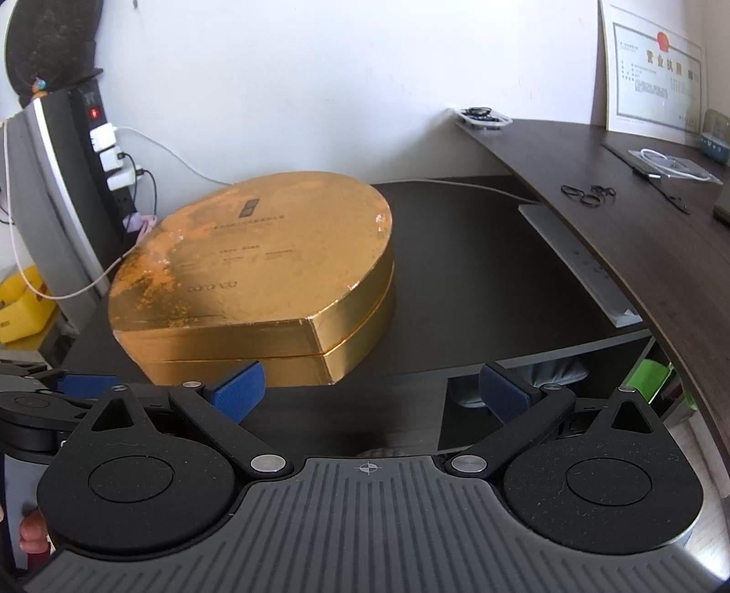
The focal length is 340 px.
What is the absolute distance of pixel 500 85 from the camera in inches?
21.38

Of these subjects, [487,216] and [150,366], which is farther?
[487,216]

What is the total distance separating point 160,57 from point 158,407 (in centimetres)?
74.5

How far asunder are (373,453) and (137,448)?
445mm

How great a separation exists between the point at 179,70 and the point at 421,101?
49.7cm

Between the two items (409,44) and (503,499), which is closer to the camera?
(503,499)

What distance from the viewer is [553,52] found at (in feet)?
1.58

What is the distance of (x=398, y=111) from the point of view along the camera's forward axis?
0.59 meters

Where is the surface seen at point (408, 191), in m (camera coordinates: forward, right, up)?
(0.644, 0.066, 0.191)

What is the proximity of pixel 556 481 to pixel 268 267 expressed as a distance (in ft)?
1.08

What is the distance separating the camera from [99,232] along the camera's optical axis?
554 millimetres

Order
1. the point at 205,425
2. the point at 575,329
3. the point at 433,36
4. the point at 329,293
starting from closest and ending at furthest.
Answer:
the point at 205,425
the point at 329,293
the point at 575,329
the point at 433,36

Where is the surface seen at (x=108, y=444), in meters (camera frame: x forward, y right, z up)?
(0.051, -0.058, -0.034)

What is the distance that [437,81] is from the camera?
54.8 centimetres

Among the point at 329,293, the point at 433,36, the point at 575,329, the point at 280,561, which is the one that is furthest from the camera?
the point at 433,36

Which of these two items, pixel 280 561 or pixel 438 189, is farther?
pixel 438 189

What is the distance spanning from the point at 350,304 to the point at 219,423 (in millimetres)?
241

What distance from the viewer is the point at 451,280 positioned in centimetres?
43.4

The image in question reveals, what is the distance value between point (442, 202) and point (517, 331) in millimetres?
320

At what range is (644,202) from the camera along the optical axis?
11.80 inches

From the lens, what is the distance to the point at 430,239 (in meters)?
0.51

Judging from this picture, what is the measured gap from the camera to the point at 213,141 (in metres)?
0.61

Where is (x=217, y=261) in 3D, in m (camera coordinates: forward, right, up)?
(0.358, -0.179, 0.031)
